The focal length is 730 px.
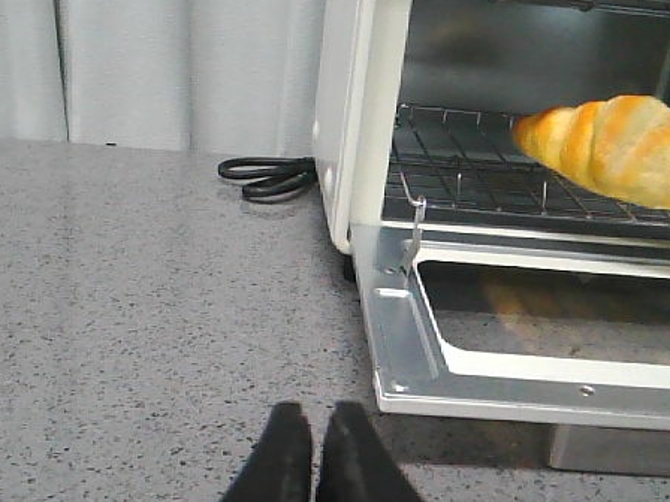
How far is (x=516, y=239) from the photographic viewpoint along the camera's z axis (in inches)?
16.56

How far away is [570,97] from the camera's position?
614 millimetres

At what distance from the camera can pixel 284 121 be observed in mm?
657

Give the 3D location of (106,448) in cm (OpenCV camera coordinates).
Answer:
(-8.8, 7.7, 28.4)

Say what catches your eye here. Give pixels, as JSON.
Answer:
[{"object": "coiled black cord", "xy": [268, 180]}]

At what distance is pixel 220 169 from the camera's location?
0.58 meters

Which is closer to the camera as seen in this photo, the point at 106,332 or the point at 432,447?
the point at 432,447

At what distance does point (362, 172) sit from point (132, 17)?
1.026 ft

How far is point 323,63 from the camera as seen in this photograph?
522 millimetres

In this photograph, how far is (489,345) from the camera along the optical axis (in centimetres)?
38.5

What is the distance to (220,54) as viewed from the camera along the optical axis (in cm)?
63.6

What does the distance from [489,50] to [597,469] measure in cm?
38.7

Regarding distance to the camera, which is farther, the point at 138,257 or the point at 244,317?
the point at 138,257

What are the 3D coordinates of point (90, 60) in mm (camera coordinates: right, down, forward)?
(-206, -161, 615)

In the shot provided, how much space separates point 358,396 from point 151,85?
402 mm

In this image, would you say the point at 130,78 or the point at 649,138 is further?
the point at 130,78

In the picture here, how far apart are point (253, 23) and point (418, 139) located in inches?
6.97

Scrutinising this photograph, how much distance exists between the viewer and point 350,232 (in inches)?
16.09
